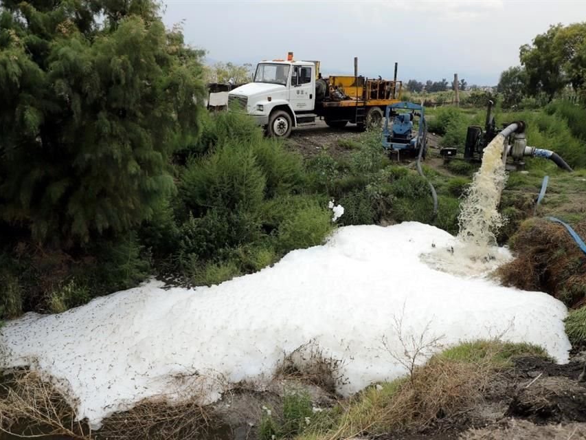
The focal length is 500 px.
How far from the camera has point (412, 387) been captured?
4.77 m

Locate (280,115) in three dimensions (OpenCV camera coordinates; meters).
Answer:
(-0.34, -2.86, 13.69)

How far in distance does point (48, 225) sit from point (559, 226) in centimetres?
782

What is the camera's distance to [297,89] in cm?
1430

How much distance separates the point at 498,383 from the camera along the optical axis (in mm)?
4697

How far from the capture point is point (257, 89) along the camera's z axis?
13543 millimetres

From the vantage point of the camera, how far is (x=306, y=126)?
57.2 feet

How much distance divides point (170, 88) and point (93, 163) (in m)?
1.47

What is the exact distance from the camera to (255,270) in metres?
8.53

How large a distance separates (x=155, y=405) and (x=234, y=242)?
12.5 ft

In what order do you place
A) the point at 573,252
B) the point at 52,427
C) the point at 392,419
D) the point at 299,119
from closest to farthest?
1. the point at 392,419
2. the point at 52,427
3. the point at 573,252
4. the point at 299,119

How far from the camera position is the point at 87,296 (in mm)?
7742

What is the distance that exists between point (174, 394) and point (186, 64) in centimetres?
484

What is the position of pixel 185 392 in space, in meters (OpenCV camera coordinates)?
(-1.25, 2.00, 5.84)

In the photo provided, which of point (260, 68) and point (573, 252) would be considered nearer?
point (573, 252)

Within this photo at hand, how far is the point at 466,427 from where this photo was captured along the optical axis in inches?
154

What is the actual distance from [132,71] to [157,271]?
367 cm

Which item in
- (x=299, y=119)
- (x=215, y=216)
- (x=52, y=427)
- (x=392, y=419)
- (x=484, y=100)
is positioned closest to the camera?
(x=392, y=419)

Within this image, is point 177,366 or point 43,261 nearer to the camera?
point 177,366

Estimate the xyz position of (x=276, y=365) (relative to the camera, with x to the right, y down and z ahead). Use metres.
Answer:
(-0.21, 1.81, 6.26)

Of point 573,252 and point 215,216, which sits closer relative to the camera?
point 573,252

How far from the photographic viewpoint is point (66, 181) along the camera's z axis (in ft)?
22.8

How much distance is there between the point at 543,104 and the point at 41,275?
849 inches
